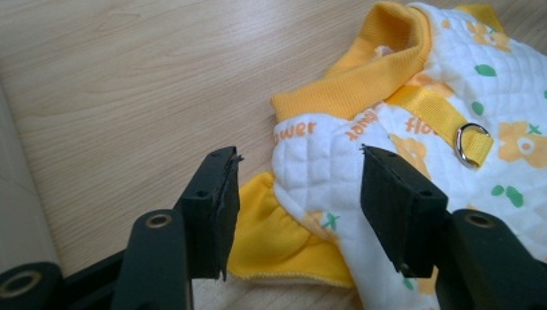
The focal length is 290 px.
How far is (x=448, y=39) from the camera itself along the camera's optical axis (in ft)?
0.516

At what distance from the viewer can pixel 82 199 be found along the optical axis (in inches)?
5.34

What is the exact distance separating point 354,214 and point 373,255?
0.016 metres

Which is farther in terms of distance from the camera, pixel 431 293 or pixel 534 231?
pixel 534 231

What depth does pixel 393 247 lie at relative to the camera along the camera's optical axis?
0.077 m

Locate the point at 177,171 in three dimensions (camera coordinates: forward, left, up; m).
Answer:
(0.145, 0.048, -0.008)

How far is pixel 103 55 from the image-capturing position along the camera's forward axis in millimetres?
183

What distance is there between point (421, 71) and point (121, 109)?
167 millimetres

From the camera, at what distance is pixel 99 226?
0.426 ft

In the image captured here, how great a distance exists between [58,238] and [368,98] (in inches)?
6.25

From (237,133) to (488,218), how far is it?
0.117m

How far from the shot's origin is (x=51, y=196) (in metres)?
0.135

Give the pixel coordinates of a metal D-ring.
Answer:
(469, 141)

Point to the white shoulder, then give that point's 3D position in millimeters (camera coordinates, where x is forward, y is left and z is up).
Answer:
(321, 167), at (122, -20, -5)

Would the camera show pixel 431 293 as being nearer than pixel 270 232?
Yes

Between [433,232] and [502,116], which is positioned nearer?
[433,232]

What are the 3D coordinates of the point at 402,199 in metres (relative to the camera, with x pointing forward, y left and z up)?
(0.073, -0.032, -0.011)

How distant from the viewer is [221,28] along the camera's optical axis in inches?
7.85

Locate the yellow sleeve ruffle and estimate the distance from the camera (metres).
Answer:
(272, 238), 0.116 metres

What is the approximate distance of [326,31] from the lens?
0.203 metres
